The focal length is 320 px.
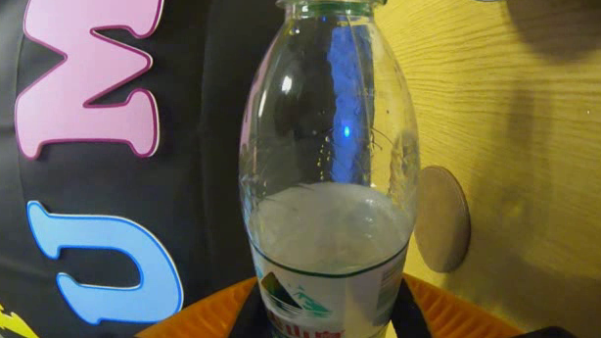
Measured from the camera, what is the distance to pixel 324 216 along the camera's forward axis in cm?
9.0

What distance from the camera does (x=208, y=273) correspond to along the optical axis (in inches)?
21.83

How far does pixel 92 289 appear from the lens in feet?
1.633

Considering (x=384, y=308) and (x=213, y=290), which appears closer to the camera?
(x=384, y=308)

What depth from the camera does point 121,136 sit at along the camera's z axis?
1.493 feet

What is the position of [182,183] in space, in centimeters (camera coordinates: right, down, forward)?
(-19.5, 3.1, 50.0)

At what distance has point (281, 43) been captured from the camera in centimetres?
8.7

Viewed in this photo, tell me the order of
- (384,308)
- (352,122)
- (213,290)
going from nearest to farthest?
(352,122) < (384,308) < (213,290)

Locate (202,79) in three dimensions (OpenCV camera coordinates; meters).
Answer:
(-0.160, -0.156, 0.472)

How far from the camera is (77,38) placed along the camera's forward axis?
0.392 meters

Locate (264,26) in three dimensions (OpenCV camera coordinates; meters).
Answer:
(-0.065, -0.264, 0.478)

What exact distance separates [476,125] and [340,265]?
0.319 feet

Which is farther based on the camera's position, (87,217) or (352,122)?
(87,217)

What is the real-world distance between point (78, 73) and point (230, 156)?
0.315 meters

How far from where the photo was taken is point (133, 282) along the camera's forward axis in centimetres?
51.0

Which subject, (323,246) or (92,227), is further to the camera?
(92,227)

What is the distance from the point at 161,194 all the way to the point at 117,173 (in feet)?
0.284

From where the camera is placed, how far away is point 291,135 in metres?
0.086

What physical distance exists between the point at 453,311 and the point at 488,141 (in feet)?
0.273

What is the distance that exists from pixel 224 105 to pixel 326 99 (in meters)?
0.440

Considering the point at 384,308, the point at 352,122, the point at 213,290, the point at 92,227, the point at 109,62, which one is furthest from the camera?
the point at 213,290

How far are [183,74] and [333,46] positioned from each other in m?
0.448

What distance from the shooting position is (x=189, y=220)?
0.519 meters
